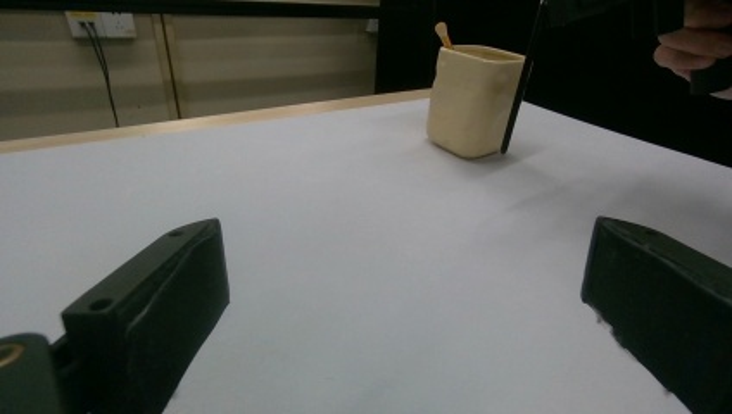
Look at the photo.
What is the depth value of the point at (x=656, y=109)?
[A] 79.3 centimetres
[B] 52.2 centimetres
[C] 34.3 centimetres
=> [A] 79.3 centimetres
The point at (x=648, y=271) — depth?
[A] 22.7 centimetres
[B] 7.4 centimetres
[C] 10.7 centimetres
[D] 15.6 centimetres
=> [B] 7.4 centimetres
distance camera the point at (x=346, y=21)
[A] 170.5 centimetres
[B] 356.0 centimetres
=> [A] 170.5 centimetres
i need the depth for the point at (x=140, y=35)
[A] 298.6 centimetres
[B] 460.3 centimetres
[C] 193.7 centimetres
[D] 125.6 centimetres
=> [D] 125.6 centimetres
